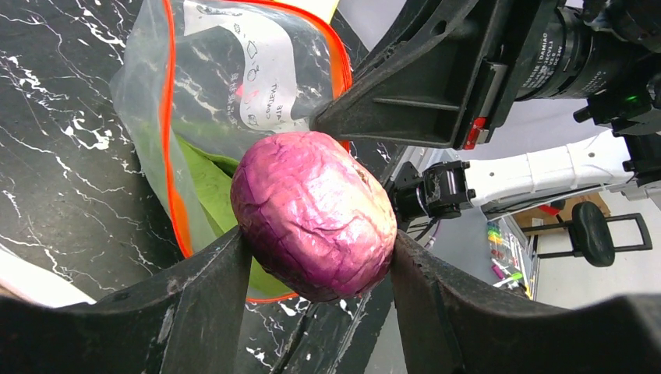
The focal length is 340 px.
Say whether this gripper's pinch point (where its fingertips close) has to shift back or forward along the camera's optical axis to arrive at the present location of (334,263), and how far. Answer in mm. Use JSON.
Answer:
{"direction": "back", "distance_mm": 39}

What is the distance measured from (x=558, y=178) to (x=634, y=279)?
1989 mm

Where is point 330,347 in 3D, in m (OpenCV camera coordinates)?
(0.009, 0.216, 0.462)

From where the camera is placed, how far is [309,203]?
0.111 metres

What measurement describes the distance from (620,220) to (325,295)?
2.294 m

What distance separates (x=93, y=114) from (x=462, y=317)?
1.346 ft

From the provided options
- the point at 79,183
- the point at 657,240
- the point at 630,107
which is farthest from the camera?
the point at 657,240

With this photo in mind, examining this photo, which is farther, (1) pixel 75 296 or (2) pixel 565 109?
(2) pixel 565 109

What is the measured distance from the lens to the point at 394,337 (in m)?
0.538

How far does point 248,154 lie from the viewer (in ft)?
0.410

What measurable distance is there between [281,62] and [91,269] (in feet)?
0.918

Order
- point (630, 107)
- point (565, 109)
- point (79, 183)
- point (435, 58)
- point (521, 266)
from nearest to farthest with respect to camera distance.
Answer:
point (435, 58) → point (630, 107) → point (79, 183) → point (565, 109) → point (521, 266)

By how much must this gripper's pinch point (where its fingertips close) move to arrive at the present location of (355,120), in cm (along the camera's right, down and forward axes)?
(1.9, -5.7, 3.5)

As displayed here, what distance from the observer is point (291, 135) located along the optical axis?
12.7cm

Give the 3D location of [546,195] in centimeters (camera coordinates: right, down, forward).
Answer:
(49.6, 1.1, 74.8)

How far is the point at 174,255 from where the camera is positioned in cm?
36.8

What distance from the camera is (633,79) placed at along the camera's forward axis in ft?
0.720

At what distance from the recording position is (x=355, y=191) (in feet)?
0.386

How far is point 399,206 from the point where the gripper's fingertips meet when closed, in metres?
0.471

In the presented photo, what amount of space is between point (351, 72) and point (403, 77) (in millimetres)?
28

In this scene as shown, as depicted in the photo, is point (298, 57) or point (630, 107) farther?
point (630, 107)

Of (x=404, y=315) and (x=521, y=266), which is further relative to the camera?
(x=521, y=266)

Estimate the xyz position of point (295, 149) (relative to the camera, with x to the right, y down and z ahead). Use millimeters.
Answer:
(-10, -15, 120)

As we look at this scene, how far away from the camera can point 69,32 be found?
14.18 inches

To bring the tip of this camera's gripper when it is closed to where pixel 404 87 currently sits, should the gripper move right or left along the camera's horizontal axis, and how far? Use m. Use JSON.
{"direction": "right", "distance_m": 0.045}

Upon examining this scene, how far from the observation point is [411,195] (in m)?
0.576

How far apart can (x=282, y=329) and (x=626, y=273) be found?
2249 millimetres
